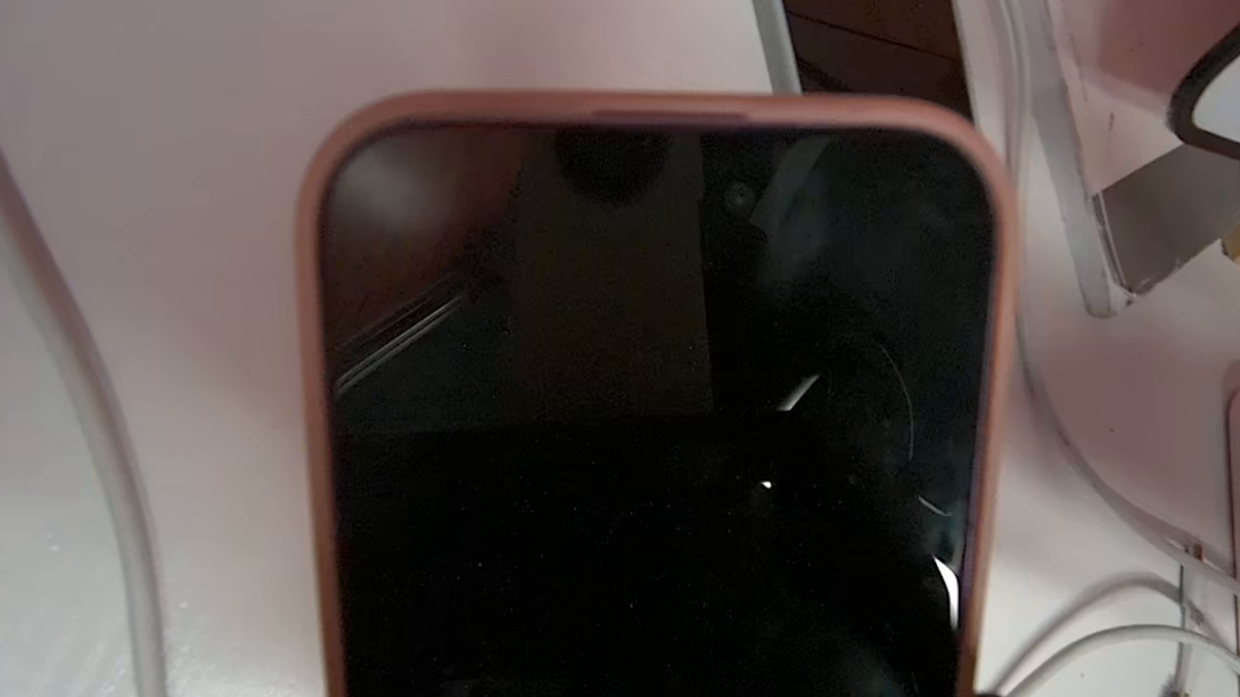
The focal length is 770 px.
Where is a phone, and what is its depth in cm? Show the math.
Pixel: (653, 318)
Endpoints: (315, 541), (983, 541)
Apparent size = 983 - 315 = 668 px
Actual size ≈ 7.1 cm
Depth = focal length * actual size / apparent size = 770 * 7.1 / 668 = 8.2 cm
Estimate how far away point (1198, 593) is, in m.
0.325
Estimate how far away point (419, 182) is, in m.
0.074
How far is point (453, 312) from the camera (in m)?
0.077
